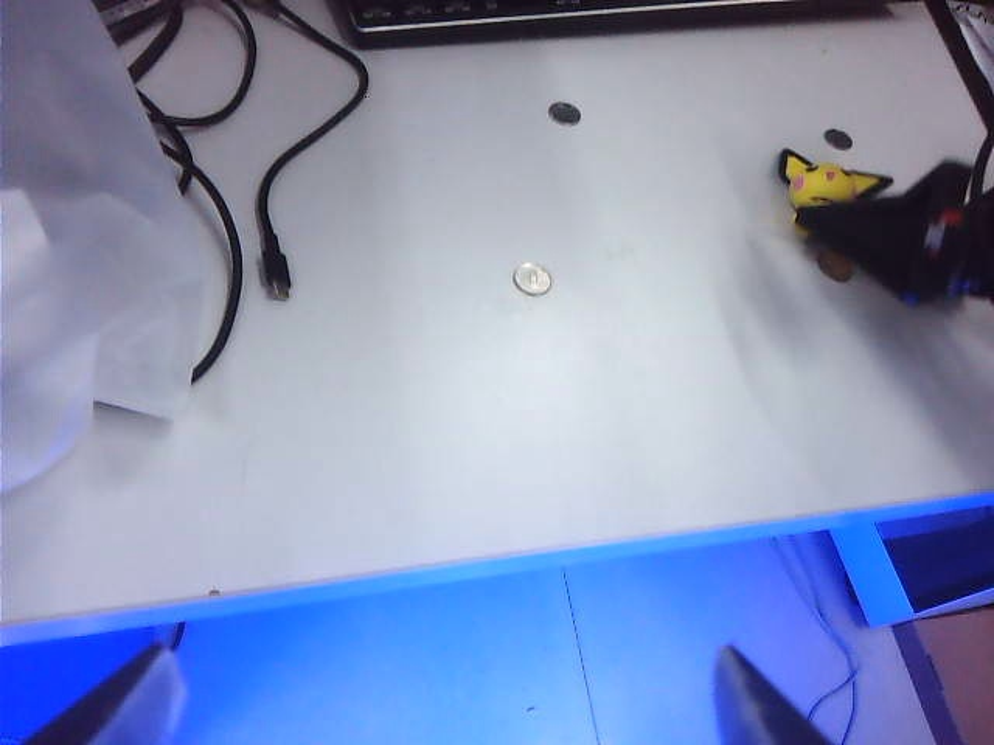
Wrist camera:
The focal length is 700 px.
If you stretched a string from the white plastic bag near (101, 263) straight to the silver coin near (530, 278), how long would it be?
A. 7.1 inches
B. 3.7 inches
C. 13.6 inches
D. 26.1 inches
A
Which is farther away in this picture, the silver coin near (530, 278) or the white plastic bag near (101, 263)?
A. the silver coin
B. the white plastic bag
A
